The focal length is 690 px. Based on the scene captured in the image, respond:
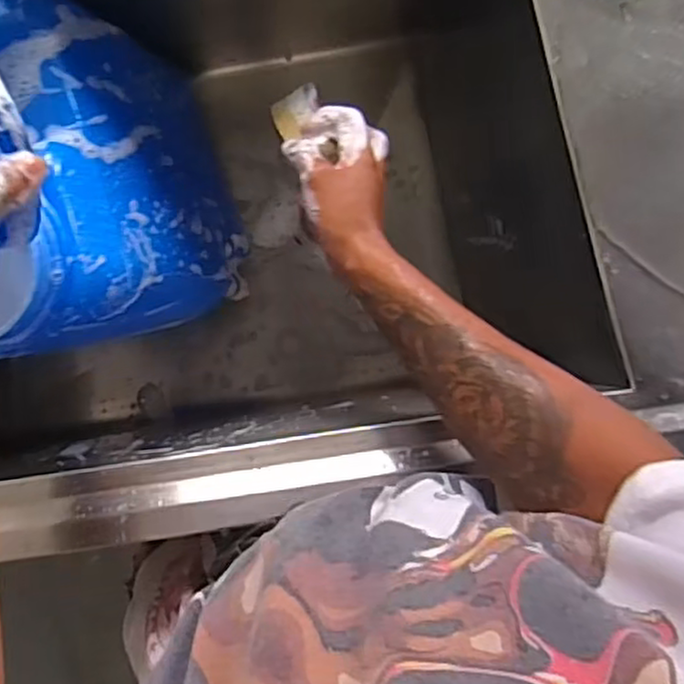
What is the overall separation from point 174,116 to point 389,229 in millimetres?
328

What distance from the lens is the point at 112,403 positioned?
2.957 feet

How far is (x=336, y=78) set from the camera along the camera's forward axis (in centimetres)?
93.3

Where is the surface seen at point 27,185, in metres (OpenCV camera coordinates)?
(-0.177, -0.088, 0.361)

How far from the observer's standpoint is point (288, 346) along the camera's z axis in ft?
3.091

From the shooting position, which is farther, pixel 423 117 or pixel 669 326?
pixel 423 117

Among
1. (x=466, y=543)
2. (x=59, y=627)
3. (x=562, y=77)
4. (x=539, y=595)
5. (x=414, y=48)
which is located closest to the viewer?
(x=539, y=595)

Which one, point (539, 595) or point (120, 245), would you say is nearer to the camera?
point (539, 595)

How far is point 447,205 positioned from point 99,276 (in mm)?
546

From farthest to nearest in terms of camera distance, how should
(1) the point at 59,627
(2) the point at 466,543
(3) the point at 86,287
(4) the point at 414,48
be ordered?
(1) the point at 59,627, (4) the point at 414,48, (3) the point at 86,287, (2) the point at 466,543

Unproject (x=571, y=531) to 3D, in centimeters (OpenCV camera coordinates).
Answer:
(10.6, 8.6, 37.3)

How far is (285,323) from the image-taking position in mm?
939

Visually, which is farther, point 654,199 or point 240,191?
point 240,191

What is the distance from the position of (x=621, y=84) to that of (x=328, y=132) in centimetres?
23.3

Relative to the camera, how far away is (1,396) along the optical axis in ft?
2.889

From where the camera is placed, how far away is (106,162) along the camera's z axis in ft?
1.782

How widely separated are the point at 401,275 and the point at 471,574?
0.681ft

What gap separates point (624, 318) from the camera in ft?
1.844

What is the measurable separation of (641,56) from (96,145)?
1.460 ft

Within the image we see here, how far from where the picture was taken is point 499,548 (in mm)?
337

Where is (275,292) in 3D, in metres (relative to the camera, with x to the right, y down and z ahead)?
(-0.092, -0.070, 0.927)

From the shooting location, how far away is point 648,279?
1.854 ft

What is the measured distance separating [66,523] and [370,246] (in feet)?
1.300
